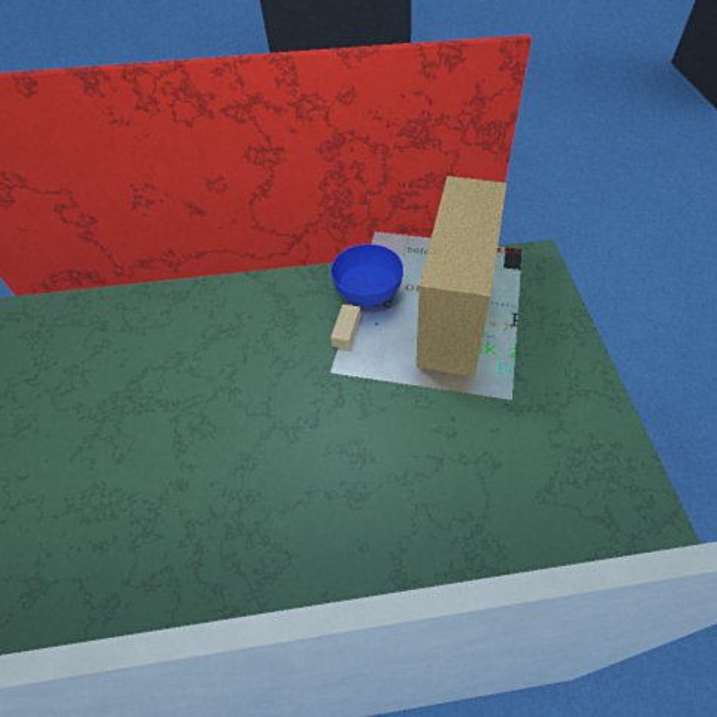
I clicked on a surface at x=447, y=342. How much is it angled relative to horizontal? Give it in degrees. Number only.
90
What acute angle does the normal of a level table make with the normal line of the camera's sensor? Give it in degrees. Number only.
37
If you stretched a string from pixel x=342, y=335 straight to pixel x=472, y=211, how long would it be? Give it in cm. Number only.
29
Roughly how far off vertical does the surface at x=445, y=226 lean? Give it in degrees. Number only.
90
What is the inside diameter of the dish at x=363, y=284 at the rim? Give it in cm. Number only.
13
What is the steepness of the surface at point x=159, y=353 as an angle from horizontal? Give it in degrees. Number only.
0
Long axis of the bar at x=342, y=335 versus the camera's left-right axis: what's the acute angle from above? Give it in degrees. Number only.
76
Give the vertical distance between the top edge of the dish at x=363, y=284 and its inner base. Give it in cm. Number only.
4
